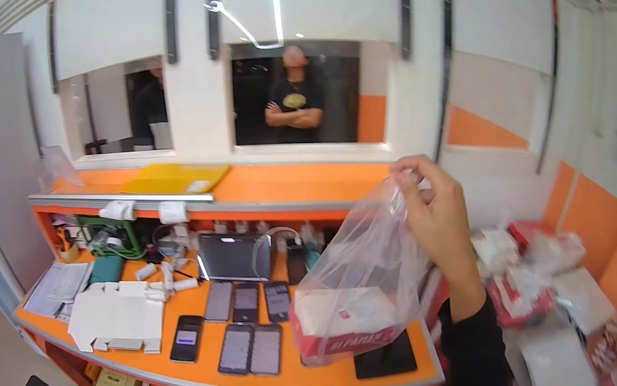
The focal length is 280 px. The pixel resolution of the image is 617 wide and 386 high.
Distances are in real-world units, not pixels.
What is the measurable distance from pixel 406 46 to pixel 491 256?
2.522 ft

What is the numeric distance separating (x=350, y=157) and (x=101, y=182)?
34.77 inches

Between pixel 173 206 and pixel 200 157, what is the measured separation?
0.893 ft

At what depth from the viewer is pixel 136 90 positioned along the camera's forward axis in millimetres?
1252

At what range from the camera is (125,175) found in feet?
2.751

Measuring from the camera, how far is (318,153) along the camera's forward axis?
37.81 inches

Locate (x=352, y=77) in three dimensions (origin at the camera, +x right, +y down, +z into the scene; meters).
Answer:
(0.411, -1.059, 2.422)

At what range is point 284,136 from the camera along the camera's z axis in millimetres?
2260

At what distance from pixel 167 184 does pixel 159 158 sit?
0.235 m

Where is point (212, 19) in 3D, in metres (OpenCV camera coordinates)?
(-0.318, -0.579, 0.771)

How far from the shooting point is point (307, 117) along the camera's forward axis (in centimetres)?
191.7

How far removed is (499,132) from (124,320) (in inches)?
74.41

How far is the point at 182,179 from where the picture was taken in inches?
33.11

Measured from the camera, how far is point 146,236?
92.2 centimetres

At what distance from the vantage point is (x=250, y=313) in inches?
30.54

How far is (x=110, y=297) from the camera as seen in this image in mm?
728

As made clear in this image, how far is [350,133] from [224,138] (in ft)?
6.193

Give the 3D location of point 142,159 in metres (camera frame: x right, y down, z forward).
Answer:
(-0.652, -0.126, 0.962)
